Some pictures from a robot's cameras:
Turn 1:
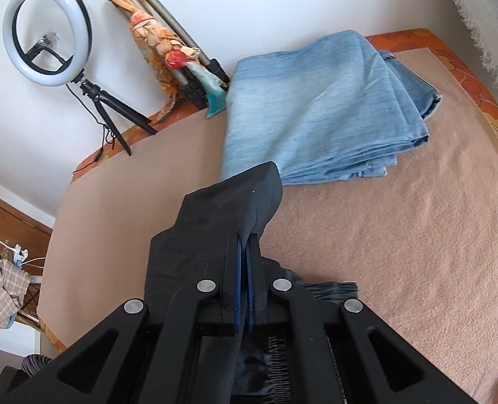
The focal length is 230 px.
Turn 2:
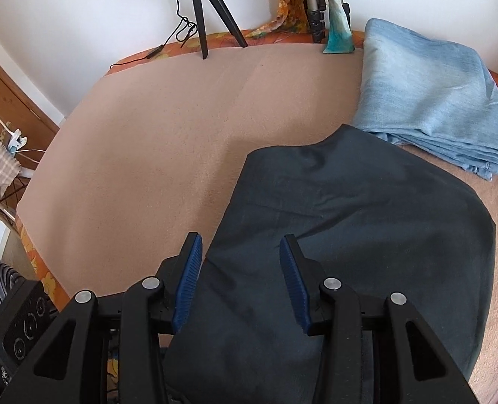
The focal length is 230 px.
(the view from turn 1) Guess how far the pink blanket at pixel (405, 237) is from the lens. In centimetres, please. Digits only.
19.0

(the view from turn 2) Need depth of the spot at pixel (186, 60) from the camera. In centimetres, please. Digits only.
41.6

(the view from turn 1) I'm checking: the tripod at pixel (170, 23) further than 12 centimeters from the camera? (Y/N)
Y.

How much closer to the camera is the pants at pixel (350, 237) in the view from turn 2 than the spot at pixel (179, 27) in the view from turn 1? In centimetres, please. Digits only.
14.5

